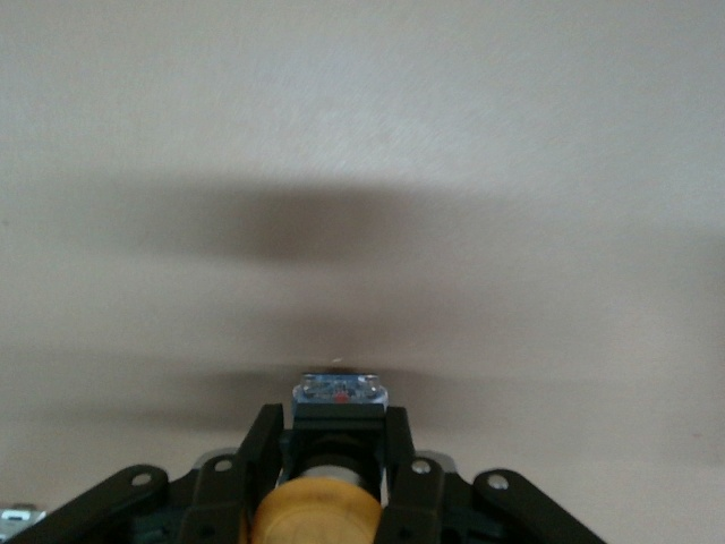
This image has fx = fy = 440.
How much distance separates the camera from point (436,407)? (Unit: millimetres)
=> 200 millimetres.
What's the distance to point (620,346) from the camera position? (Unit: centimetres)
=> Point (620,346) sits about 19.9 centimetres away.
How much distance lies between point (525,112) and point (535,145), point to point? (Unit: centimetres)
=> Straight line: 1.4 centimetres.
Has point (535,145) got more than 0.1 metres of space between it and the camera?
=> Yes
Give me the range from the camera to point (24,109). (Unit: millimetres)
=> It's roughly 168 millimetres from the lens.
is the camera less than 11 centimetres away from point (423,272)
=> No
